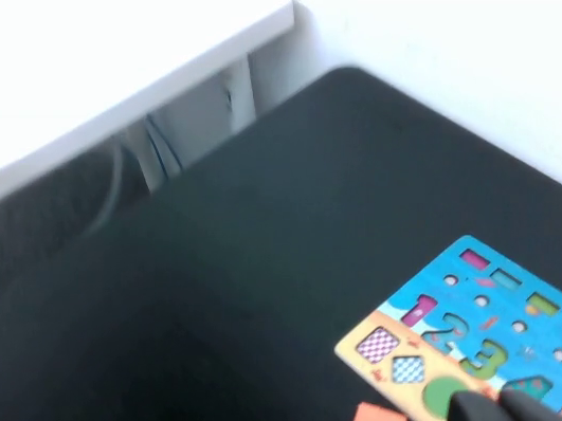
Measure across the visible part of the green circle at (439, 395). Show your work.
True span ≈ 3.6 cm
Opposite edges: (428, 411), (453, 378)
Span in pixels = √((453 − 428)² + (411 − 378)²) = 41 px
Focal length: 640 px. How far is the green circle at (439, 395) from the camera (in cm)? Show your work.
Depth = focal length × true span / span in pixels = 640 × 3.6 / 41 = 56.2 cm
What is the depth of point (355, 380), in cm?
53.8
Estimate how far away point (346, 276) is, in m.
0.60
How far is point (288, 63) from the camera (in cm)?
90.1
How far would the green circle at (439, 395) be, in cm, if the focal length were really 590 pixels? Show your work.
Depth = focal length × true span / span in pixels = 590 × 3.6 / 41 = 51.8 cm
